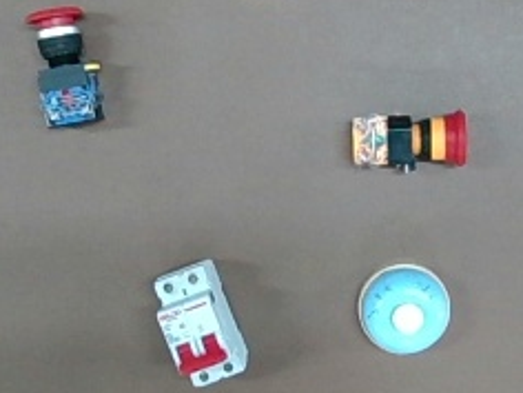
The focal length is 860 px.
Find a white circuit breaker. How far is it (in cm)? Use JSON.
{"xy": [204, 340], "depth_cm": 54.8}
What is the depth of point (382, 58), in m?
0.597
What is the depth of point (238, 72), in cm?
59.8
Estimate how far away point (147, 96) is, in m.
0.599
